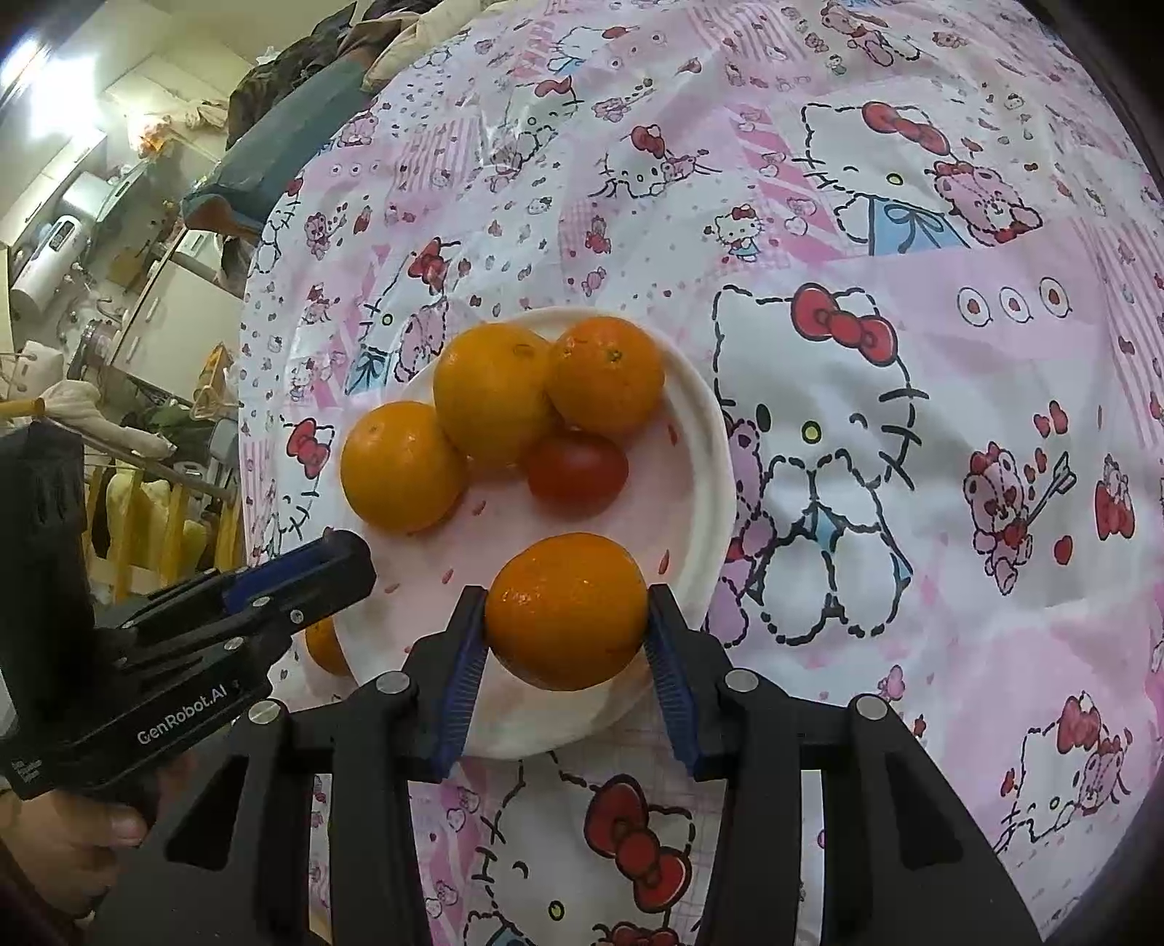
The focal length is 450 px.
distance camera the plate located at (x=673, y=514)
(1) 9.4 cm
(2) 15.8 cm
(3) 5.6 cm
2
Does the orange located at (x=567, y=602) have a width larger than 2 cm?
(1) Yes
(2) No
1
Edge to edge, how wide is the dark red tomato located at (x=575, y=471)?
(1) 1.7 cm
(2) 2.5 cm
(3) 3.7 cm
3
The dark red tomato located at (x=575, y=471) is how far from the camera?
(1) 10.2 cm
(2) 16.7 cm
2
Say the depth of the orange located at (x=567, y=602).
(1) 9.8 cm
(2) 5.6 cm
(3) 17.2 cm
1
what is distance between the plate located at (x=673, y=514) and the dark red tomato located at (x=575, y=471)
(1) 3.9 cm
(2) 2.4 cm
1
